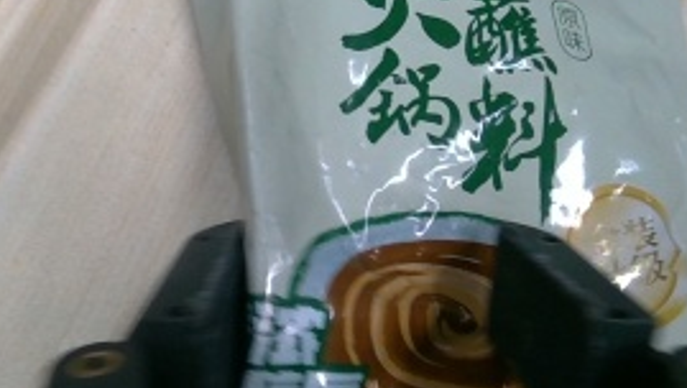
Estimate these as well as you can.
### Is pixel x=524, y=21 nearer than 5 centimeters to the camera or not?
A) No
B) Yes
A)

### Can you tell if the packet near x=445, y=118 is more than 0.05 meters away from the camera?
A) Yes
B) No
A)

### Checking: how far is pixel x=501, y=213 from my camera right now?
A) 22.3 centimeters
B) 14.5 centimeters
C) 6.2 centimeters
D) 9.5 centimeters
D)

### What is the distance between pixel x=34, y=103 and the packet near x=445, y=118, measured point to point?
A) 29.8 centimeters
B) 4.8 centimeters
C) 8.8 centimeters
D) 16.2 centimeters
C)

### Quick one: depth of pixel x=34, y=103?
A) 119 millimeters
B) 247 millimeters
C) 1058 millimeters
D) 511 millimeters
A)

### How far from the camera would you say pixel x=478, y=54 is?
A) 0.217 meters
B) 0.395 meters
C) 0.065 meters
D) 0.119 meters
D)

